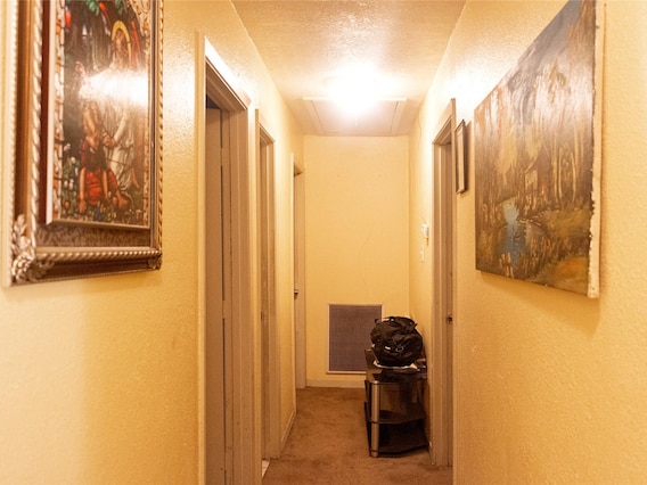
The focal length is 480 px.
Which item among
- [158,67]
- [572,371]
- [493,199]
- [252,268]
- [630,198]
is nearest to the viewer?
[630,198]

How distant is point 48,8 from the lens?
80 cm

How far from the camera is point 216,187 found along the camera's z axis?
7.64 ft

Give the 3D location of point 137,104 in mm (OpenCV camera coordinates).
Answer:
(-433, -323, 1131)

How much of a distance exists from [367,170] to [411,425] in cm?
224

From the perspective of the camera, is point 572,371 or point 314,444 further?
point 314,444

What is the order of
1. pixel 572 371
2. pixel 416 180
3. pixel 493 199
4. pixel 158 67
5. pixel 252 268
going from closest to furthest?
pixel 572 371 < pixel 158 67 < pixel 493 199 < pixel 252 268 < pixel 416 180

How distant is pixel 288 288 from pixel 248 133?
60.2 inches

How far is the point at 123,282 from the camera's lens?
1120 mm

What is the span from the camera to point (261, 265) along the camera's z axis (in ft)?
9.49

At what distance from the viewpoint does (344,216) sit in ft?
14.6

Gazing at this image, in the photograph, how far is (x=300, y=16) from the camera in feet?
7.12

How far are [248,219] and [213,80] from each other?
2.30 feet

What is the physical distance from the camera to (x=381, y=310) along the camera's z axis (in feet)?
14.5

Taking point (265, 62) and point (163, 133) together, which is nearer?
point (163, 133)

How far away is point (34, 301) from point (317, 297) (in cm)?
372

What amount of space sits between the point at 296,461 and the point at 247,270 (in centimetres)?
143

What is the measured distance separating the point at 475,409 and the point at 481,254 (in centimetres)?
65

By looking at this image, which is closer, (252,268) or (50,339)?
(50,339)

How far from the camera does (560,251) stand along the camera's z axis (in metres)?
1.00

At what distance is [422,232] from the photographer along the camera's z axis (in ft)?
11.2

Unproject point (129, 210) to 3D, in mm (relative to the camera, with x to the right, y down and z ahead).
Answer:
(-437, -73, 1093)

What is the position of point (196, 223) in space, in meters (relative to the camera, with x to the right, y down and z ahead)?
(-0.42, -0.06, 1.61)
